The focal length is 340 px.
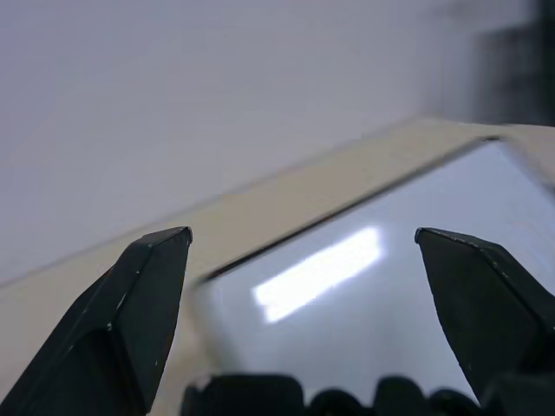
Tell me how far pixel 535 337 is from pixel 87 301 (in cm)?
8.4

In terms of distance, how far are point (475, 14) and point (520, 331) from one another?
3.193 feet

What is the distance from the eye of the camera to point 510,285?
6.8 cm

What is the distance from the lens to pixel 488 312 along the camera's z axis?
74 mm

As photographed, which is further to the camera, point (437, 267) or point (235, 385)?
point (437, 267)

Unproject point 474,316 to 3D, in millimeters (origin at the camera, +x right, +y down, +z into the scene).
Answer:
(46, 25, 78)

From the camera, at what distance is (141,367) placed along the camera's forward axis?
0.069 meters

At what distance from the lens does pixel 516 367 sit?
0.217 feet

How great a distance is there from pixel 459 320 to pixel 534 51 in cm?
103.4

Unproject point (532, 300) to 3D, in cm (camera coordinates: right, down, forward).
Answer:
(4.9, 1.8, 6.5)

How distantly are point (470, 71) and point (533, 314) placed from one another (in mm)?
953

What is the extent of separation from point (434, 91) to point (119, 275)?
2.982 feet

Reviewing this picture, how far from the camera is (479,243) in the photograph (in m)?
0.080

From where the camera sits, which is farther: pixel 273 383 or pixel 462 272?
pixel 462 272

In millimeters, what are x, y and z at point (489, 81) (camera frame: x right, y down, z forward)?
(534, -323, 851)

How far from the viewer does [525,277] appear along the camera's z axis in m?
0.069

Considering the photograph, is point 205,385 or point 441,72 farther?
point 441,72

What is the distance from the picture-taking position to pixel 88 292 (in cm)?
6.6

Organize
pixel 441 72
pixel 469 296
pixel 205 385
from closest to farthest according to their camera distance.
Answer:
pixel 205 385 < pixel 469 296 < pixel 441 72

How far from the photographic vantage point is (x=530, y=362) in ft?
0.208

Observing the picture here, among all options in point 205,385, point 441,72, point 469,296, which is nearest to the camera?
point 205,385

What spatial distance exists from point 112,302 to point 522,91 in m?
1.062

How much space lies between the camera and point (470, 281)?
80 mm
